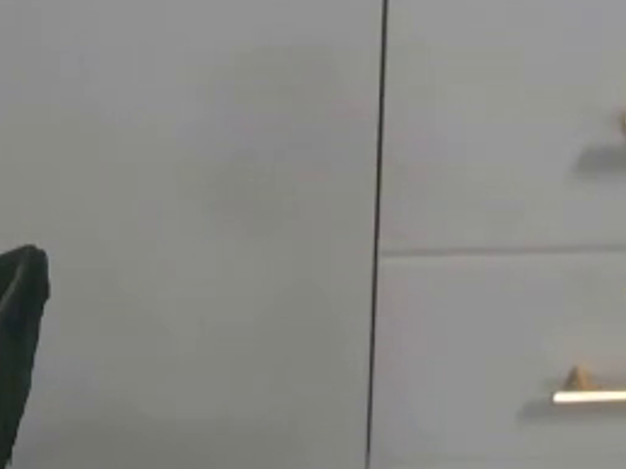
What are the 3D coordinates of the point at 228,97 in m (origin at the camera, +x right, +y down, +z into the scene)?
(-0.048, -0.076, 0.448)

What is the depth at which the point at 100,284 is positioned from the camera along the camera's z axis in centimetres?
53.9

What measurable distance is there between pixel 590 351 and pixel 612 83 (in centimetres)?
21.8

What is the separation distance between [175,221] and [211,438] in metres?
0.233

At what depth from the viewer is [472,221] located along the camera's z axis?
0.503 m

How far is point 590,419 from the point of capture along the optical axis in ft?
2.055

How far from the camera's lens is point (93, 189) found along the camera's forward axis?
0.488 m

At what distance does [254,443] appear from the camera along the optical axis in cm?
65.1

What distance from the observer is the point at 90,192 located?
0.489 metres

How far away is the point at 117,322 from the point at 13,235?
0.099m

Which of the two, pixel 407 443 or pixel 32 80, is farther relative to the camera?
pixel 407 443

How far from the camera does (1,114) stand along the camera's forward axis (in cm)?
45.4

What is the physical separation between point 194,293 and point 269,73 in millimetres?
176

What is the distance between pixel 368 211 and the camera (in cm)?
49.8

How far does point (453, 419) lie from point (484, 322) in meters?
0.110

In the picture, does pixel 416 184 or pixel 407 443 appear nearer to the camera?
pixel 416 184

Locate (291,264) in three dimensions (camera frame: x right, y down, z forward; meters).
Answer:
(-0.015, 0.021, 0.526)

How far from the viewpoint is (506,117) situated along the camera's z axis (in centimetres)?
45.8

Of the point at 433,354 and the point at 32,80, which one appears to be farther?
the point at 433,354

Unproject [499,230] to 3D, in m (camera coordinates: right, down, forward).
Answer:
(0.118, -0.002, 0.509)

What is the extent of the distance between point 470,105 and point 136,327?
0.283 m
